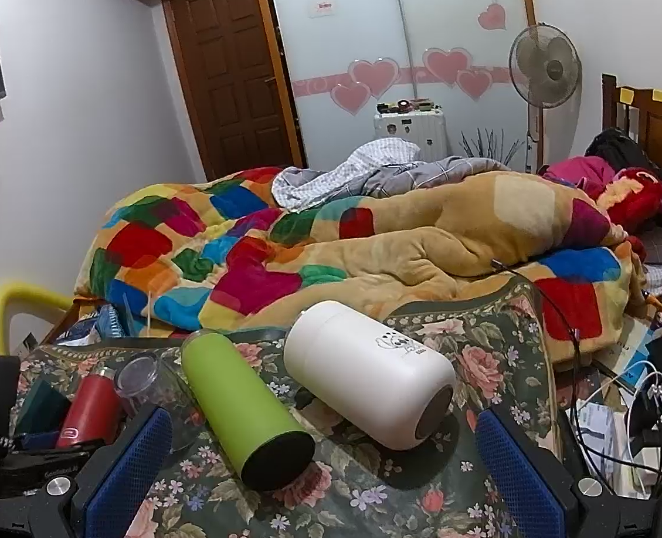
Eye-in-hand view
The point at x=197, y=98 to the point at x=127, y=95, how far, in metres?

0.7 m.

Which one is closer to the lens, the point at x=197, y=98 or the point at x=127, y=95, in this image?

The point at x=127, y=95.

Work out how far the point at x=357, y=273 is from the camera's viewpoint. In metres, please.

0.7 m.

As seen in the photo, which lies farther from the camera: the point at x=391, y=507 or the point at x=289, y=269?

The point at x=289, y=269.

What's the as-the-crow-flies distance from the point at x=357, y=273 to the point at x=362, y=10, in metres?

1.8 m.

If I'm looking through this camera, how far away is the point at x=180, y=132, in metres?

2.7 m.

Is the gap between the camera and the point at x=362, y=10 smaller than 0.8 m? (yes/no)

No.

